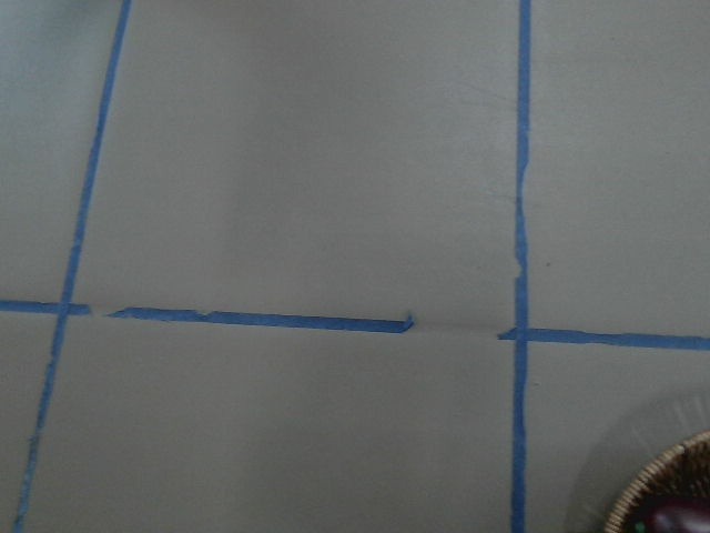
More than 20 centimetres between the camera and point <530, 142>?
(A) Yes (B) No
A
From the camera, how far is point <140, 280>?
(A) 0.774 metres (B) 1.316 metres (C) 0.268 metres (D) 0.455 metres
D
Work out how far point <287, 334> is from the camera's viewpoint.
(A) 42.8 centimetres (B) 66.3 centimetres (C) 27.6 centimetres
A
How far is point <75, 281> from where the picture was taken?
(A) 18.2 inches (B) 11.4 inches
A
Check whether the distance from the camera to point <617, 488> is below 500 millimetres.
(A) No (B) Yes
B
